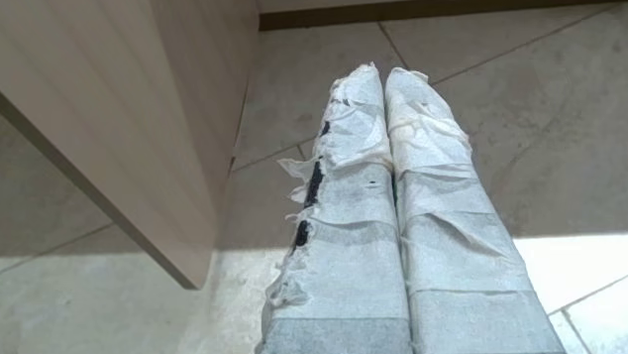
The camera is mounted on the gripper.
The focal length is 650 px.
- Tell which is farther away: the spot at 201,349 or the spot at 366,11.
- the spot at 366,11
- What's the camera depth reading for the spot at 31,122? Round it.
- approximately 44 cm
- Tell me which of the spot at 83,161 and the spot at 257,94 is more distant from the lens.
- the spot at 257,94
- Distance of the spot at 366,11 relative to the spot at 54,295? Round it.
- approximately 58 cm
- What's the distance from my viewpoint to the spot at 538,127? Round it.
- approximately 82 cm
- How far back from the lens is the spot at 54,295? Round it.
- approximately 83 cm
